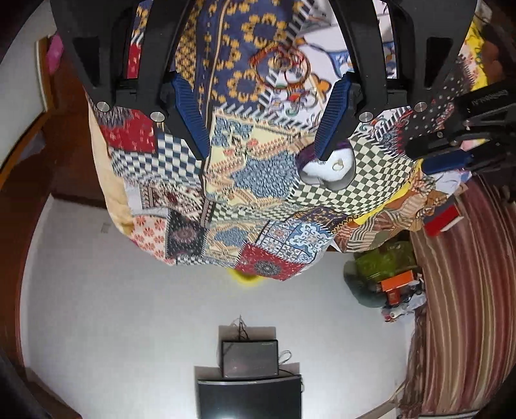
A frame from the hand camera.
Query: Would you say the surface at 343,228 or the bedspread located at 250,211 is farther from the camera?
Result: surface at 343,228
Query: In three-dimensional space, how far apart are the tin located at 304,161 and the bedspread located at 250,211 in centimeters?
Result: 19.5
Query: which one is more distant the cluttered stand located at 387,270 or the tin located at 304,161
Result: cluttered stand
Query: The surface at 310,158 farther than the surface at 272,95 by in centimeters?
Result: 8.9
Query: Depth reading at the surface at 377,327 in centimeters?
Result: 141.9
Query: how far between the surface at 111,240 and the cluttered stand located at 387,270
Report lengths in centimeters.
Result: 222.8
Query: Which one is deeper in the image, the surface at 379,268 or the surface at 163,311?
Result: surface at 379,268
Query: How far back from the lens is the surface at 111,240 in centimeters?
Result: 124.2
